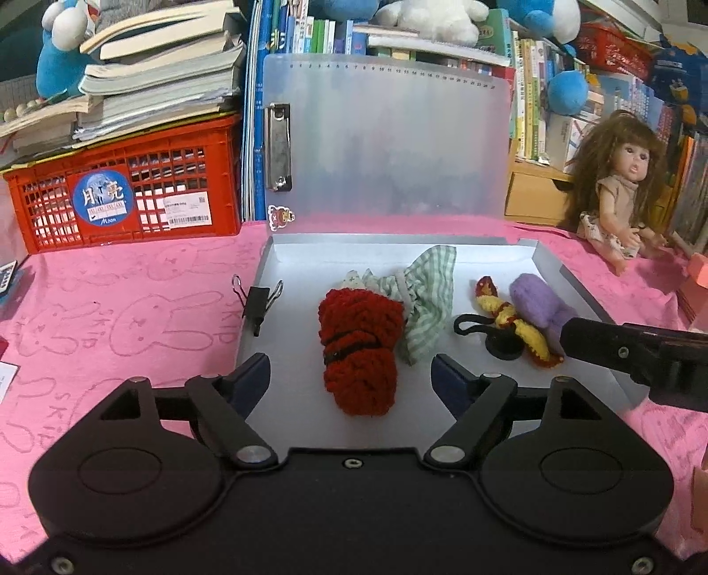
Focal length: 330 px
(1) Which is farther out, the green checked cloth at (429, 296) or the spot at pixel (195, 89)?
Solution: spot at pixel (195, 89)
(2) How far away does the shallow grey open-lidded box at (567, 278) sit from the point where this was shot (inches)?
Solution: 11.6
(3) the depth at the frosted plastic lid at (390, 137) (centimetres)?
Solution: 37.8
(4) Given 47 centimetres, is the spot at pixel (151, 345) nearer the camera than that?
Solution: yep
